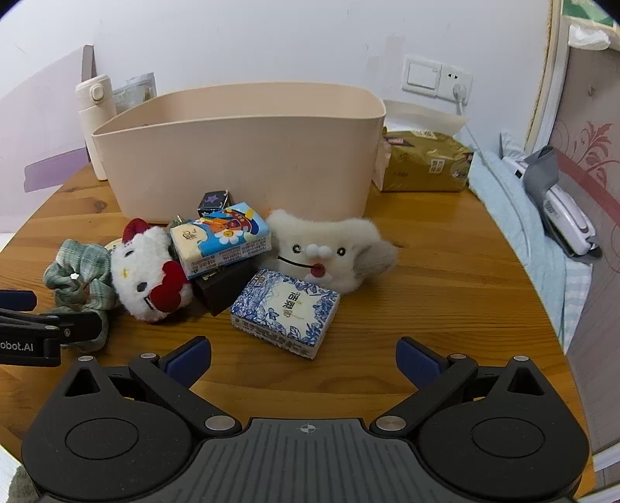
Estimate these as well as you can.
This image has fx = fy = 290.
width of the colourful tissue pack @ (221, 238)? (in centimetres) Answer: Approximately 6.5 centimetres.
So how far away from us is the gold packet in this picture? (in centimetres) Answer: It's 31.2 centimetres away.
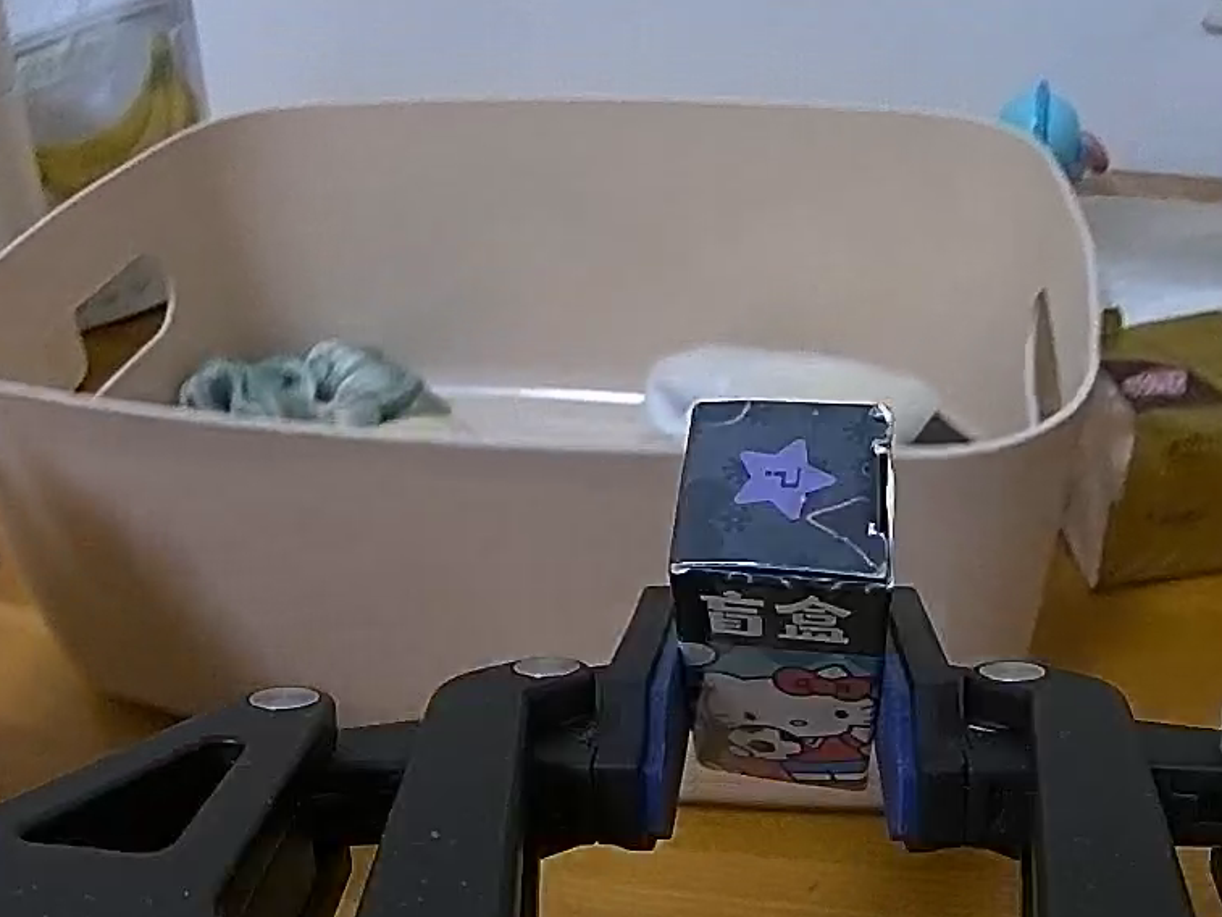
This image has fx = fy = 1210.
width of the upright dark box? (in centimetres) Answer: Approximately 2.1 centimetres.
So how far away from us is the upright dark box in this picture? (in centimetres) Answer: It's 11.1 centimetres away.
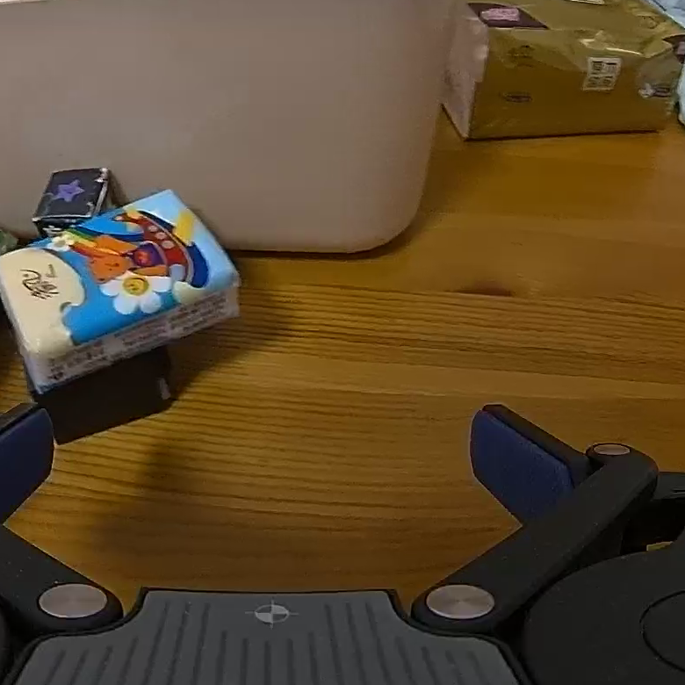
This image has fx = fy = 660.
So how far away from us is the small black star box in this picture? (in centimetres) Answer: It's 21.6 centimetres away.
